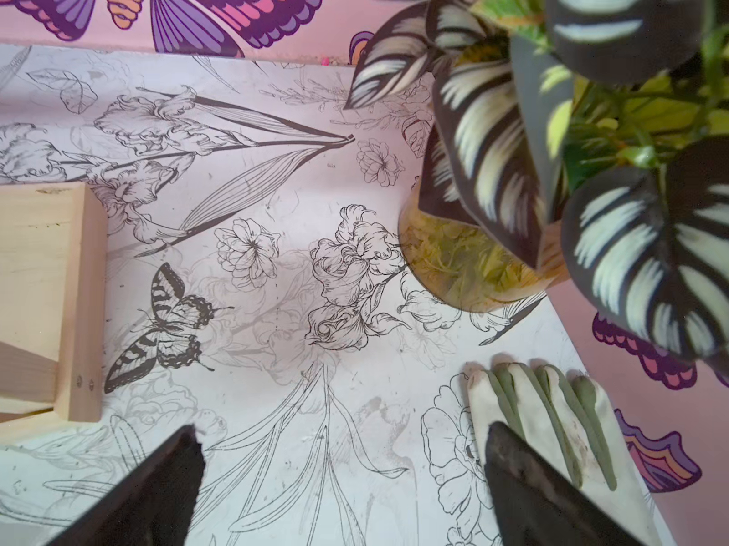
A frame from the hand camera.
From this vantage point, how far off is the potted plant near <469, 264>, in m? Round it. about 0.27 m
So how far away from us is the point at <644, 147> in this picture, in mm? about 105 mm
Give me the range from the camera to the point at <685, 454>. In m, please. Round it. about 0.30 m
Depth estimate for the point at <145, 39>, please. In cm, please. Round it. about 33 cm
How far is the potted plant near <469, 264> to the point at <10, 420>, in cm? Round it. about 31 cm
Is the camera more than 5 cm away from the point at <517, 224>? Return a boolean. true
